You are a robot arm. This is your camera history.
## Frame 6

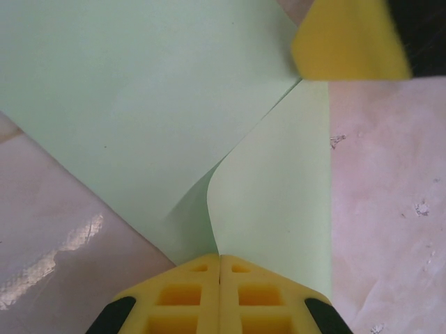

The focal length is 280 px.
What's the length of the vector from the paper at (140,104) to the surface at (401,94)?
Straight line: 11.0 centimetres.
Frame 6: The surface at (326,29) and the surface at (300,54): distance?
Estimated: 1.8 centimetres.
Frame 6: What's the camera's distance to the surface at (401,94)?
Roughly 11.8 centimetres from the viewpoint.
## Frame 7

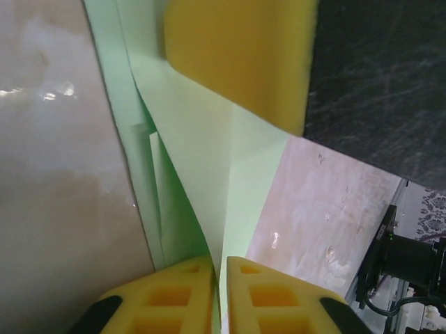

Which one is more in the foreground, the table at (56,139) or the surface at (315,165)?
Pretty sure it's the table at (56,139).
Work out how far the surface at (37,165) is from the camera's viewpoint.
Roughly 5.3 centimetres from the viewpoint.
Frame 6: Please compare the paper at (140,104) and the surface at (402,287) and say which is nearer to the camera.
The paper at (140,104) is nearer the lens.
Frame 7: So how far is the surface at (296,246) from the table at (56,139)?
14.6 centimetres or so.
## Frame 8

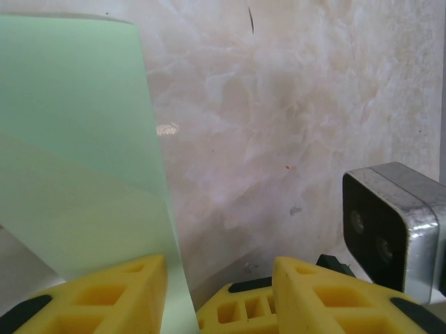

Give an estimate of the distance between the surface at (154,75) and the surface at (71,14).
~3.5 centimetres
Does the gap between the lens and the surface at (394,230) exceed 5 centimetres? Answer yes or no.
yes
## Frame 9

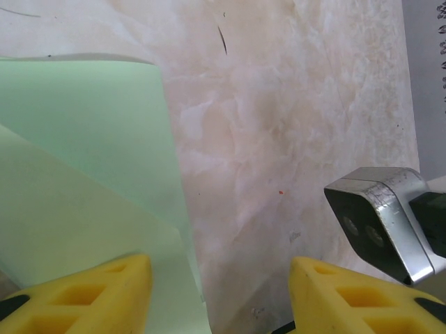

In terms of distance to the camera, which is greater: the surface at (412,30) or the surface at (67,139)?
The surface at (412,30) is farther.
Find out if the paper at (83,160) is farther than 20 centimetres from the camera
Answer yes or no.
no
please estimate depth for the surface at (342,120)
Maybe 23.9 centimetres.
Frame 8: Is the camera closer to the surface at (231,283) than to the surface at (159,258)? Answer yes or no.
no
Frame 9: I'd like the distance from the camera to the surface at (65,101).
Roughly 8.2 centimetres from the viewpoint.
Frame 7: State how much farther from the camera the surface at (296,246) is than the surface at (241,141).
The surface at (296,246) sits 6.3 centimetres further back.
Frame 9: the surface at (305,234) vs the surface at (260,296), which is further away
The surface at (305,234), by depth.
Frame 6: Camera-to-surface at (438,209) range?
The surface at (438,209) sits about 12.3 centimetres away.
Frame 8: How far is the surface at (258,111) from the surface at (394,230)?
About 9.8 centimetres.
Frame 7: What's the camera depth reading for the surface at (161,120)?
About 7.3 centimetres from the camera.
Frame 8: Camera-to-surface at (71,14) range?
About 9.3 centimetres.
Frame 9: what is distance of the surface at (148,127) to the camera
I'd estimate 10.2 centimetres.
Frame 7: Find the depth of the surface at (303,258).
Roughly 17.9 centimetres from the viewpoint.
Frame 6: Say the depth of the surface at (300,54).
Roughly 8.8 centimetres from the viewpoint.
